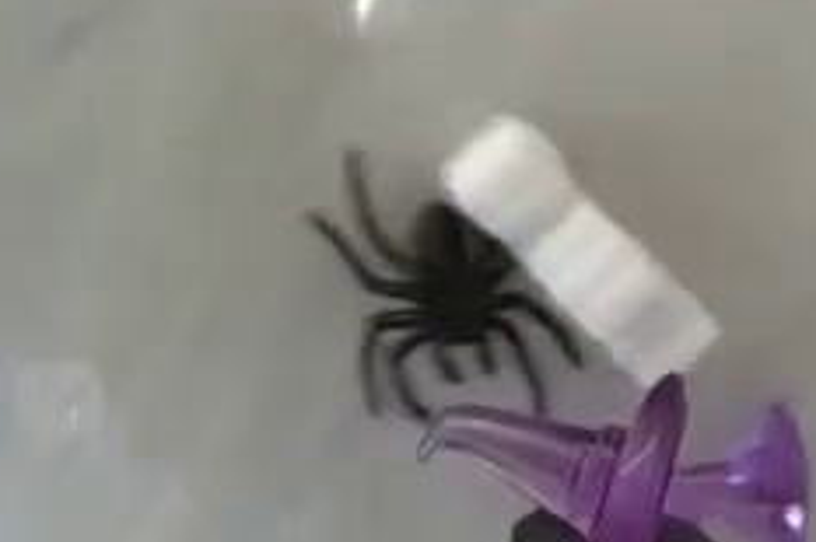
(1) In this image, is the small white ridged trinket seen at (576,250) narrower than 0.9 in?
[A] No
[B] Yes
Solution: B
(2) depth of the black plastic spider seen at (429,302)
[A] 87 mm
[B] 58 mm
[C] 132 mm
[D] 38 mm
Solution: C
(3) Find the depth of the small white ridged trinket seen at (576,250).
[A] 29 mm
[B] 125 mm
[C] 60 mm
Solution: B
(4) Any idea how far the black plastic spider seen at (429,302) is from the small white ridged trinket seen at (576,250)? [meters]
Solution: 0.019 m
